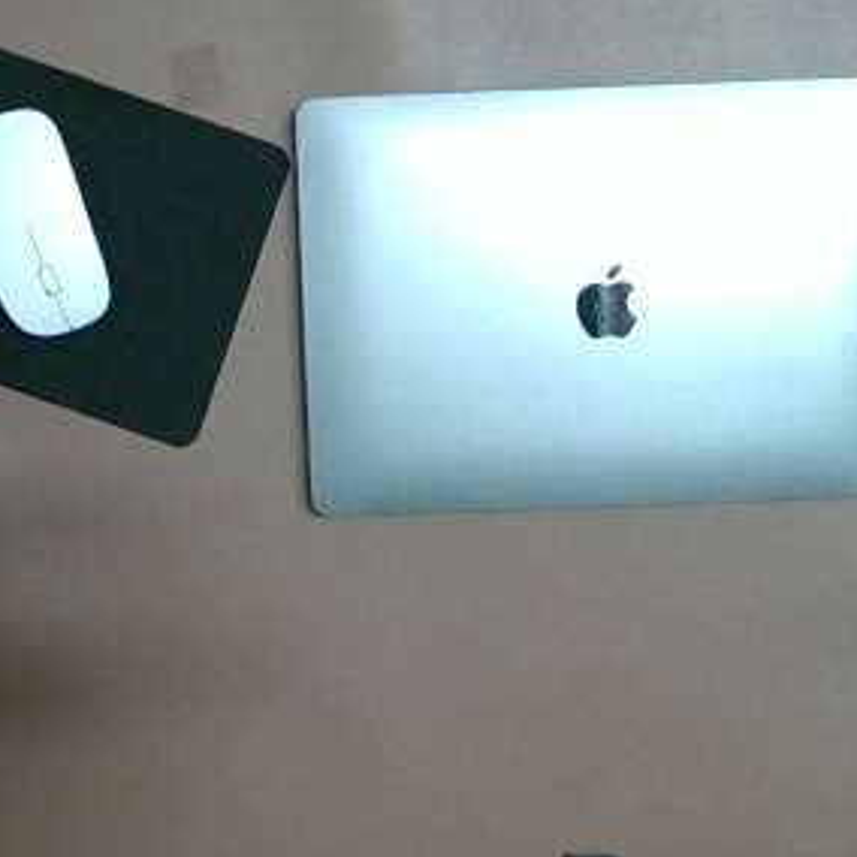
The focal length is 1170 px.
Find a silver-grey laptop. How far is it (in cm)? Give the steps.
Pixel: (598, 294)
Opposite edges: (600, 88), (615, 504)
Size in the image = √((615 - 600)² + (504 - 88)²) = 416 px
Physical size ≈ 20.9 cm
Depth = focal length · physical size / size in the image = 1170 · 20.9 / 416 = 58.8 cm
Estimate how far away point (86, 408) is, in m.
0.607
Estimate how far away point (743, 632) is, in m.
0.617
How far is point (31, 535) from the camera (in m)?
0.618
